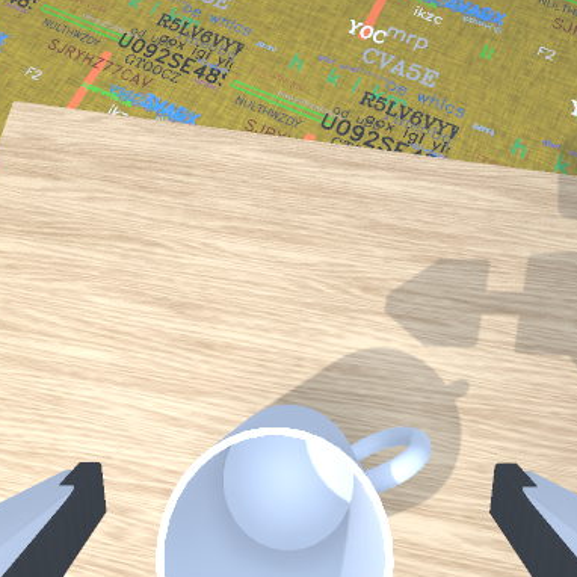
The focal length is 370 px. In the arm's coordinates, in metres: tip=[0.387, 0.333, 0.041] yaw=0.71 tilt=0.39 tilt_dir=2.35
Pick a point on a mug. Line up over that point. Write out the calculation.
Mug: pixel (283, 538)
Going straight down, the gripper lands at: (302, 433)
Error right in the image ~ -0.013 m
Error up in the image ~ -0.078 m
Image right, in the arm's axes = (cos(yaw), sin(yaw)) = (cos(0.71), sin(0.71)) = (0.758, 0.652)
Image up, in the arm's axes = (-sin(yaw), cos(yaw)) = (-0.652, 0.758)
Move = error right * image right + error up * image up = -0.013 * (0.758, 0.652) + (-0.078) * (-0.652, 0.758) = (0.041, -0.068) m
Goal = tip + move = (0.387, 0.333) + (0.041, -0.068) = (0.428, 0.265) m
Length of the move = sqrt(0.041**2 + (-0.068)**2) = 0.079 m
Lined up already (within 0.02 m)? 0.079 >= 0.02, so no
